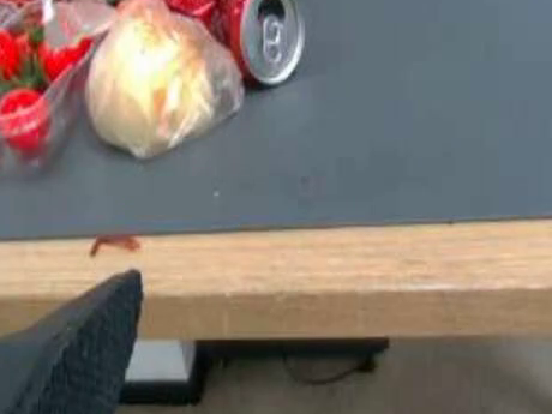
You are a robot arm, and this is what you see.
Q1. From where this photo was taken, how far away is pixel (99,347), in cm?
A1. Close to 9.5cm.

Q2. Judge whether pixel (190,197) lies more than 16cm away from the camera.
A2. Yes

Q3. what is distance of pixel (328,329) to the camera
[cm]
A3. About 24.7cm from the camera.

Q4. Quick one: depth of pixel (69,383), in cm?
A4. Roughly 8.6cm from the viewpoint.

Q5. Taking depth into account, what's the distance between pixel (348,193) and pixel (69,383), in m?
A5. Roughly 0.218m in a straight line.

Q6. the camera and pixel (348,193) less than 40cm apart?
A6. Yes

